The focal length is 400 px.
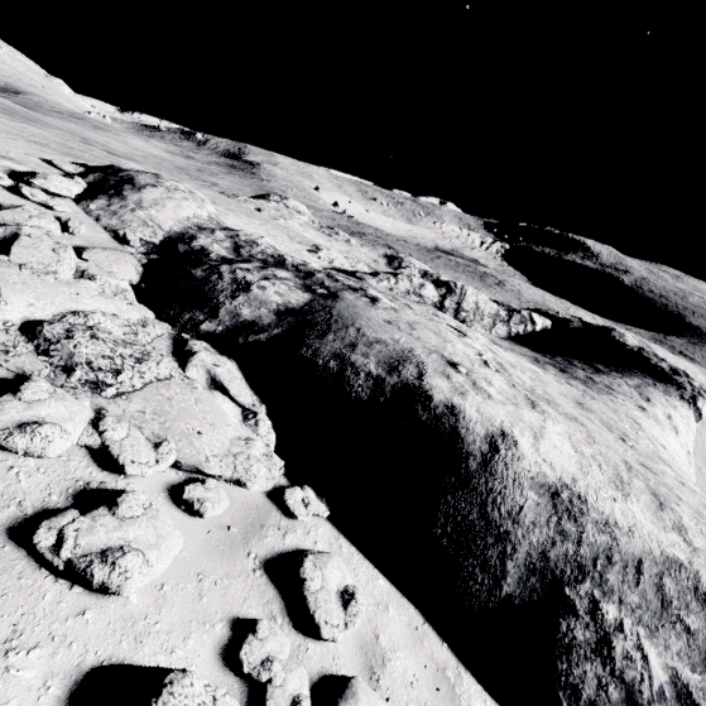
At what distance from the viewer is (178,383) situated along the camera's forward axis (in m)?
5.67

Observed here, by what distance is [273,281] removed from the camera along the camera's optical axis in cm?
862

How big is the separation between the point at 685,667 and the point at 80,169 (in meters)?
16.4

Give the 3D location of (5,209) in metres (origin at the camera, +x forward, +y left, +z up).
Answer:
(7.11, 6.05, 2.51)

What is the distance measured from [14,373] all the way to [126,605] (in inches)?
120

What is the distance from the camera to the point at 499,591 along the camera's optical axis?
5589 mm

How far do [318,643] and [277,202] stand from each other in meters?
37.1

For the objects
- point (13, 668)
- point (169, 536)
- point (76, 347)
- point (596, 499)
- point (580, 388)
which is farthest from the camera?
point (580, 388)

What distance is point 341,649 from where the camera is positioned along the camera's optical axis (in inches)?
172

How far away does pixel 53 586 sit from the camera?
10.8 feet

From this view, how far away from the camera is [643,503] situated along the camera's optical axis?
669 cm

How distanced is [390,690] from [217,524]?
2.60 meters

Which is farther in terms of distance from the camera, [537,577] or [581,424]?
[581,424]

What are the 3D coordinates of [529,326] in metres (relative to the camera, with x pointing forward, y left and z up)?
(21.75, -9.55, 1.43)

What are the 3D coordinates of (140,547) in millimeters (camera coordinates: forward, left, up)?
(3756, 1969, -1808)

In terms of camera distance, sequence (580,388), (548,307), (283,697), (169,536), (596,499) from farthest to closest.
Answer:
1. (548,307)
2. (580,388)
3. (596,499)
4. (169,536)
5. (283,697)

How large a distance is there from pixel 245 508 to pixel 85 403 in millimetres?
2271

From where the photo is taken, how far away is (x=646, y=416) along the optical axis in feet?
46.6

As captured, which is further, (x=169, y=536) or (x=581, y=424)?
(x=581, y=424)

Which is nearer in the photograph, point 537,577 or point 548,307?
point 537,577

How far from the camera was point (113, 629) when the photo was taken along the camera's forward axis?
3299 millimetres

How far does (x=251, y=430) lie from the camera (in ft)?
19.7

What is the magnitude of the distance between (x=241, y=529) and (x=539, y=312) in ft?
84.7
